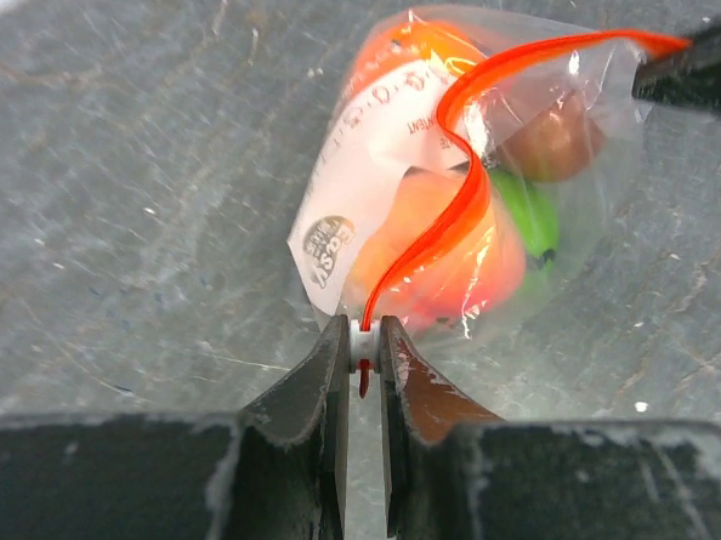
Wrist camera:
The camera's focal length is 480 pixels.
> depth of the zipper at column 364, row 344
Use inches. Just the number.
5.3
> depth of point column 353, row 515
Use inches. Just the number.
11.6
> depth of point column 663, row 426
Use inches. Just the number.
1.3
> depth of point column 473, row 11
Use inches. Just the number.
15.2
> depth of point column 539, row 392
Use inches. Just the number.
12.2
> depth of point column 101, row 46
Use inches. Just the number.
15.0
